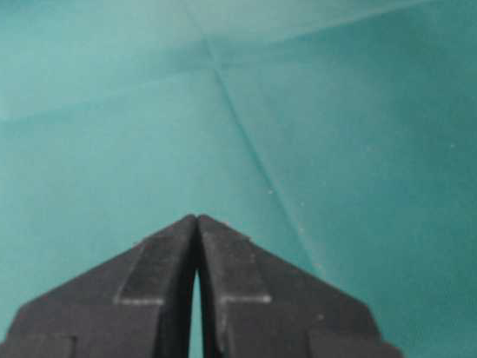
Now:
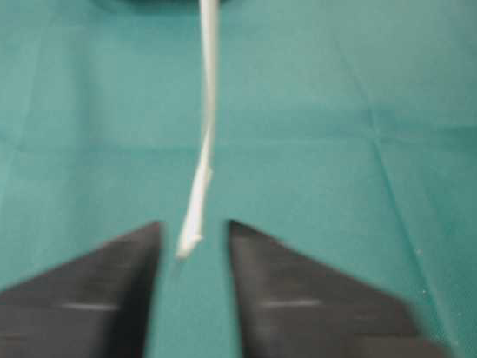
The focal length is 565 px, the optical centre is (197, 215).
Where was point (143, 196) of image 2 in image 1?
[1, 170]
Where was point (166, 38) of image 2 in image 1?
[3, 14]
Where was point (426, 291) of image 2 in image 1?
[273, 193]
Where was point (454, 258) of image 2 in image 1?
[296, 158]
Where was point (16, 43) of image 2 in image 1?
out of view
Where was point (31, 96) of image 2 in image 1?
out of view
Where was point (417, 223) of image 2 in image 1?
[260, 135]
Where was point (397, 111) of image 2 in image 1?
[232, 36]
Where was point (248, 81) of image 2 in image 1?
[88, 38]
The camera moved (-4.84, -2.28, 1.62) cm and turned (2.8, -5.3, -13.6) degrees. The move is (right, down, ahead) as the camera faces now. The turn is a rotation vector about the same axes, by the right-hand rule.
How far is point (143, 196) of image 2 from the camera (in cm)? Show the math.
Same point in image 1: (1, 170)
Lens distortion: small
Corrected for the turn = (1, 170) rotated by (-2.8, 5.3, 13.6) degrees = (70, 161)
Disparity in x = 70 - 143 = -73 px
Pixels from centre = 70 - 197 = -127 px
Depth = (focal length · move right - pixels from centre · move ahead) / disparity = (565 · (-4.84) - (-127) · 1.62) / (-73) = (-2734.6 - (-205.74)) / (-73) = -2528.86 / (-73) = 34.6 cm
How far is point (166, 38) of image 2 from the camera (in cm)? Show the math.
Same point in image 1: (3, 14)
Lens distortion: small
Corrected for the turn = (3, 14) rotated by (-2.8, 5.3, 13.6) degrees = (109, 16)
Disparity in x = 109 - 166 = -57 px
Pixels from centre = 109 - 197 = -88 px
Depth = (focal length · move right - pixels from centre · move ahead) / disparity = (565 · (-4.84) - (-88) · 1.62) / (-57) = (-2734.6 - (-142.56)) / (-57) = -2592.04 / (-57) = 45.5 cm
